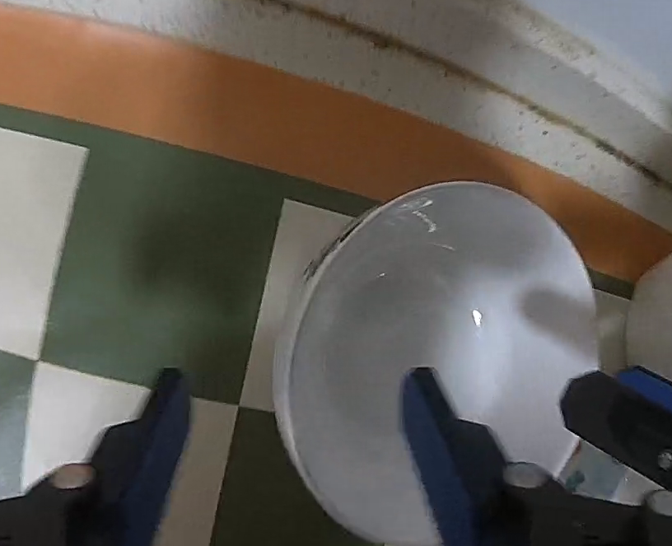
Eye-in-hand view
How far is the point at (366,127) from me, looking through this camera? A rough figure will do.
21 cm
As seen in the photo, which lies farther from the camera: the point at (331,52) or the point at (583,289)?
The point at (331,52)
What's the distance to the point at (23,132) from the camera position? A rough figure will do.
16 cm
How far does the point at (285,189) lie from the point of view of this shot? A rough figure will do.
20 cm
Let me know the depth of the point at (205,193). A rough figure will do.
19 cm
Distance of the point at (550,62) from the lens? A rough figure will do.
21 cm
